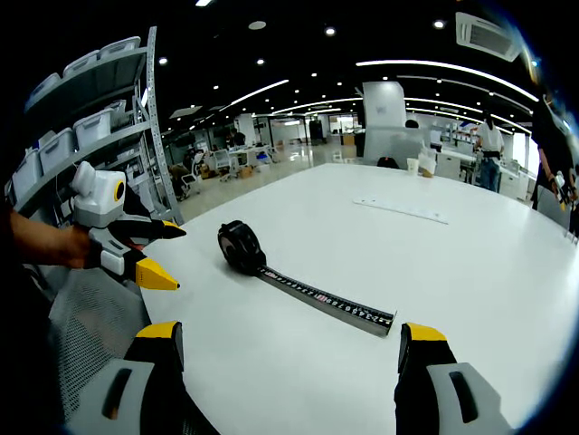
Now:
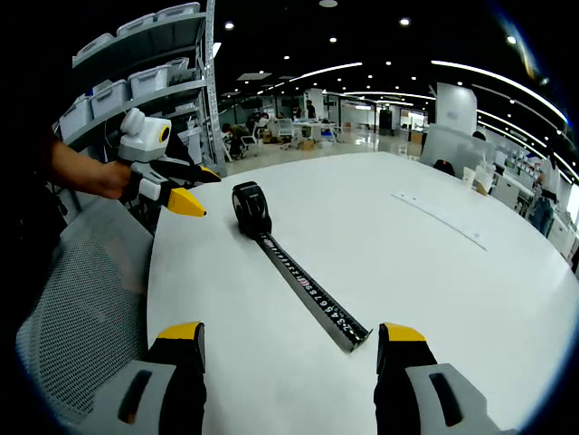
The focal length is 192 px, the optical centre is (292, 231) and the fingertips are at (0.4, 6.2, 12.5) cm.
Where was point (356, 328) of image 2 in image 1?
[383, 316]
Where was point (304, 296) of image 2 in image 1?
[328, 309]
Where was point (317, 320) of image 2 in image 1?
[347, 322]
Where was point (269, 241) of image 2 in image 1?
[270, 273]
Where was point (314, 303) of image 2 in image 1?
[340, 311]
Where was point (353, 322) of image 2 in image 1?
[378, 313]
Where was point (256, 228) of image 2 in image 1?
[253, 265]
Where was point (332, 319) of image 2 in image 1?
[362, 317]
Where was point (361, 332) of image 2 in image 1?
[388, 317]
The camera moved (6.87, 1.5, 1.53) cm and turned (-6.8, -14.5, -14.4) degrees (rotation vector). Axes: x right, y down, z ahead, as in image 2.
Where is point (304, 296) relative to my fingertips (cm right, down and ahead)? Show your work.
Same point in image 1: (328, 309)
Lens distortion: small
With the camera's turn undone = (328, 309) rotated by (6.8, 14.5, 14.4) degrees = (360, 301)
Shift in x = 360 - 304 = 56 px
Pixels from centre = 360 - 292 = 68 px
Depth = (focal length * move right - pixels from centre * move ahead) / shift = (192 * 6.87 - 68 * 1.53) / 56 = (1319.04 - 104.04) / 56 = 1215 / 56 = 21.7 cm
Right of the camera ≈ 1.4 cm
Down from the camera ≈ 7.7 cm
From the fingertips = (right, down, depth) - fingertips = (1.4, 7.7, 21.7) - (0.4, 6.2, 12.5) = (1.0, 1.5, 9.2) cm
Is that point where the fingertips would close? no
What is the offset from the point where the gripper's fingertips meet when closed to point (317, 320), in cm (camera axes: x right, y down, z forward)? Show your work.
Same point in image 1: (347, 322)
Lens distortion: large, but it mostly cancels out here
With the camera's turn undone = (347, 322) rotated by (6.8, 14.5, 14.4) degrees = (376, 320)
Shift in x = 376 - 317 = 59 px
Pixels from centre = 376 - 292 = 84 px
Depth = (focal length * move right - pixels from centre * move ahead) / shift = (192 * 6.87 - 84 * 1.53) / 59 = (1319.04 - 128.52) / 59 = 1190.52 / 59 = 20.2 cm
Right of the camera ≈ 2.9 cm
Down from the camera ≈ 10.2 cm
From the fingertips = (right, down, depth) - fingertips = (2.9, 10.2, 20.2) - (0.4, 6.2, 12.5) = (2.5, 4.0, 7.7) cm
Is that point where the fingertips would close? no
